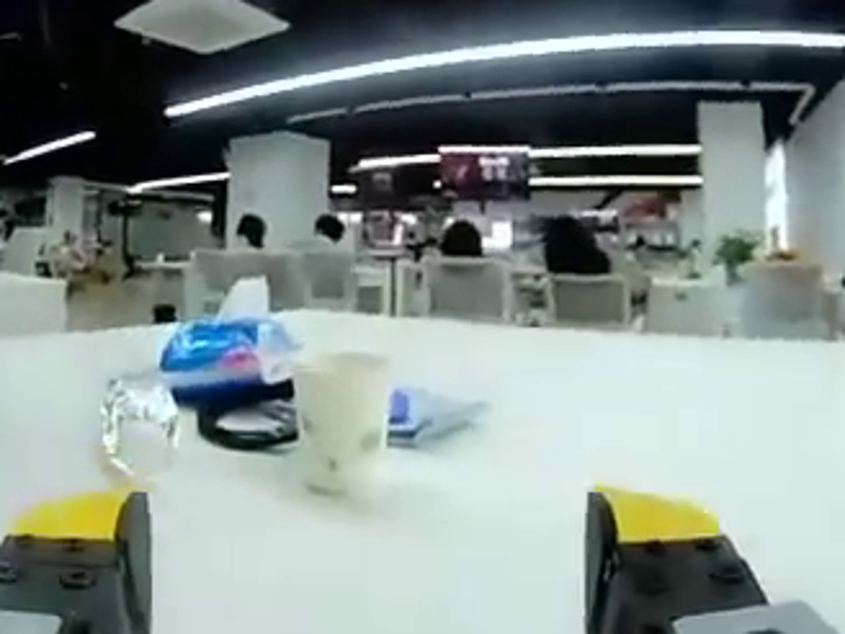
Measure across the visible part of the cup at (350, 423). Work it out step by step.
Actual size ~ 5.3 cm
Edge pixels: (300, 423), (385, 423)
Size in the image = 385 - 300 = 85 px
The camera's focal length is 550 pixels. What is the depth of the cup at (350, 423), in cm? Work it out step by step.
Distance from the camera = focal length * actual size / size in the image = 550 * 5.3 / 85 = 34.3 cm
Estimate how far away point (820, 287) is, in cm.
217.9
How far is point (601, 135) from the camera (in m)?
4.618
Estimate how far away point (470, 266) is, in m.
2.831
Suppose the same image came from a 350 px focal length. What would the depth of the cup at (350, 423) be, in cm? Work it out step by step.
Distance from the camera = focal length * actual size / size in the image = 350 * 5.3 / 85 = 21.8 cm
